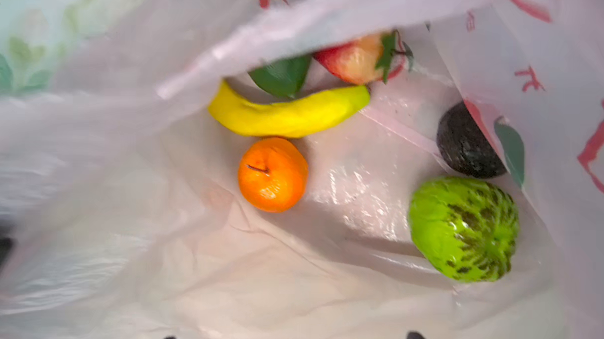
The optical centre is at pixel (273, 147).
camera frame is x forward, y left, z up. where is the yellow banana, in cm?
(29.1, -0.6, 3.2)
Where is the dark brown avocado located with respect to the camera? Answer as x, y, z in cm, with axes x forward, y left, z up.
(25.4, -14.1, 0.4)
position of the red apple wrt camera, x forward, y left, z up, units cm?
(26.7, -6.4, 7.2)
